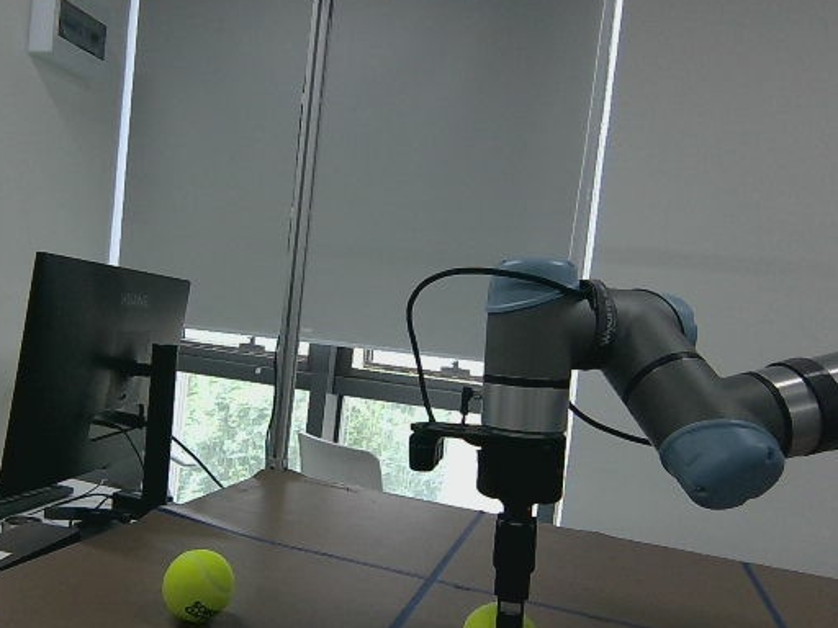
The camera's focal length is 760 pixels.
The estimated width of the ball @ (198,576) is 6.7 cm.
